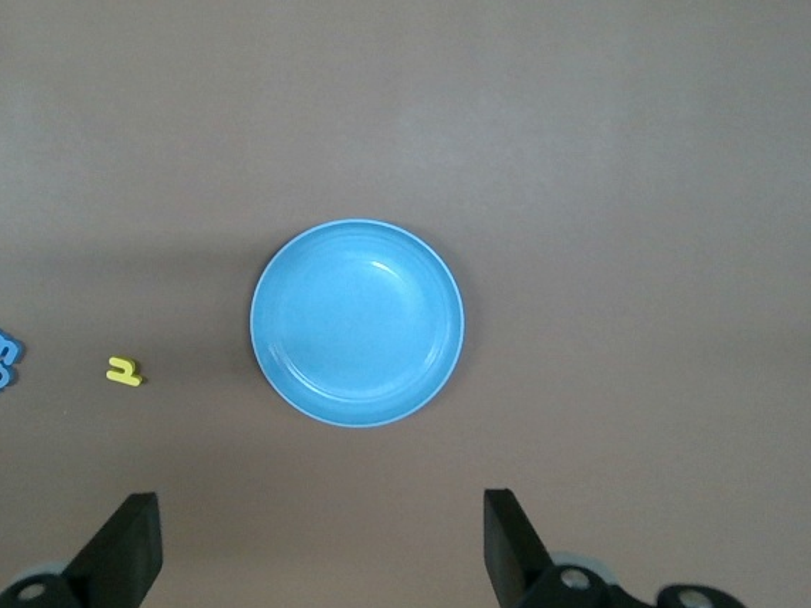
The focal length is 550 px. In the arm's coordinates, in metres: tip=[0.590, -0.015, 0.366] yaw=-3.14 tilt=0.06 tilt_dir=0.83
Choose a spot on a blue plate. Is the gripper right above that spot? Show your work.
Blue plate: pixel (358, 310)
Spot straight below the gripper: (360, 298)
Error right in the picture ≈ -0.001 m
Error up in the picture ≈ -0.011 m
Picture right, in the arm's axes = (cos(yaw), sin(yaw)) = (cos(-3.14), sin(-3.14)) = (-1.000, -0.002)
Picture up, in the arm's axes = (-sin(yaw), cos(yaw)) = (0.002, -1.000)
Move = error right × picture right + error up × picture up = -0.001 × (-1.000, -0.002) + (-0.011) × (0.002, -1.000) = (0.001, 0.011) m
New position = tip + move = (0.590, -0.015) + (0.001, 0.011) = (0.591, -0.004) m
Length of the move = √(0.001² + 0.011²) = 0.011 m
Lined up (within 0.02 m)? 0.011 < 0.02, so yes
